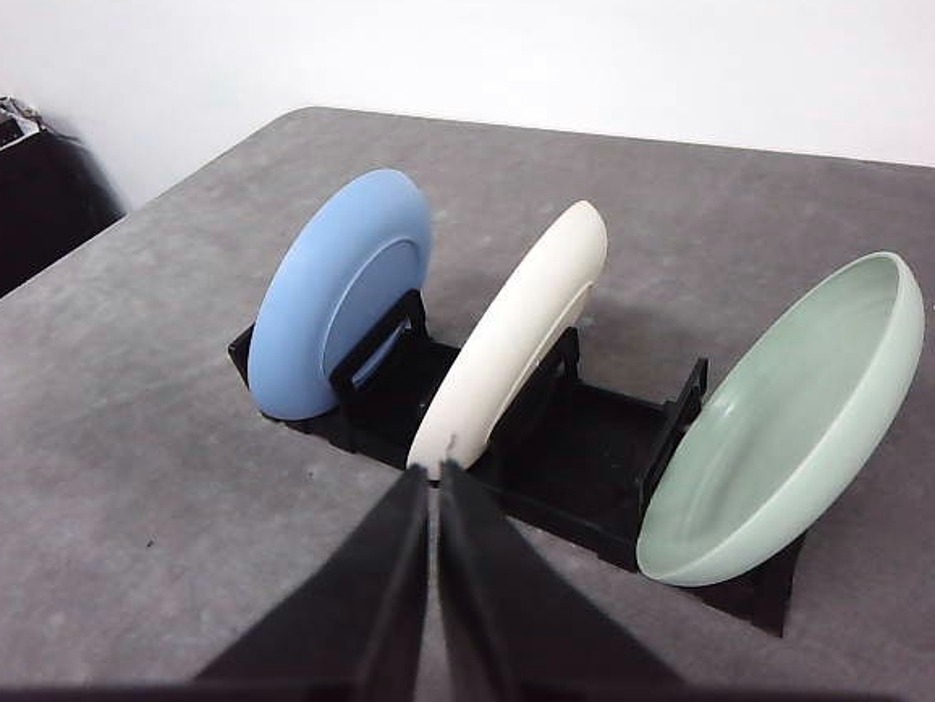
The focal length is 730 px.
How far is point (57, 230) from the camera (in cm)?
171.7
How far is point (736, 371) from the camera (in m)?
0.45
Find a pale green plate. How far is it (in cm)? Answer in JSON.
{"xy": [808, 403], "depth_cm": 40.7}
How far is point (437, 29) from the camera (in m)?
0.89
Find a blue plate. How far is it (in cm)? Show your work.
Location: (358, 256)
Opposite edges: (257, 403), (413, 185)
Size in pixels = √((413 − 257)² + (403 − 185)²) = 268 px
Physical size ≈ 18.4 cm
Depth = focal length × physical size / size in pixels = 730 × 18.4 / 268 = 50.1 cm
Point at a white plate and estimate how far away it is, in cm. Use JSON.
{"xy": [541, 298], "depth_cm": 37.3}
